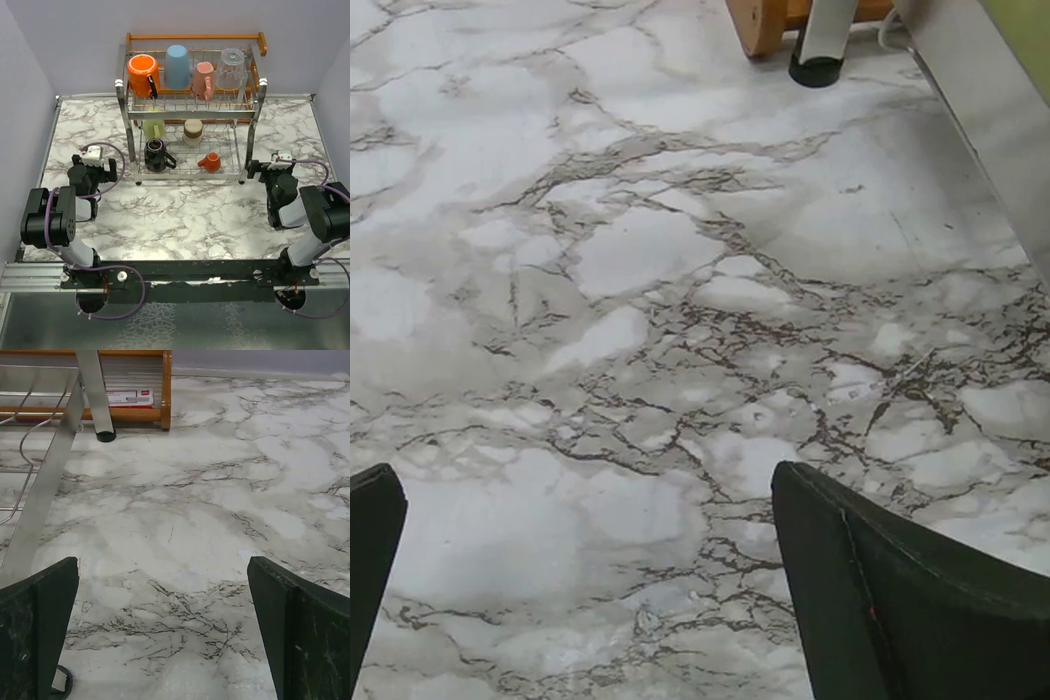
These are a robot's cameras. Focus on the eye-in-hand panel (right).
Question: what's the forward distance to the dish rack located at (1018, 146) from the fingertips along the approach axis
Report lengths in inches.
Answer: 3.3

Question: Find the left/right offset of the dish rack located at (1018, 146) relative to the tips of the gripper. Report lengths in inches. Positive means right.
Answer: +4.7

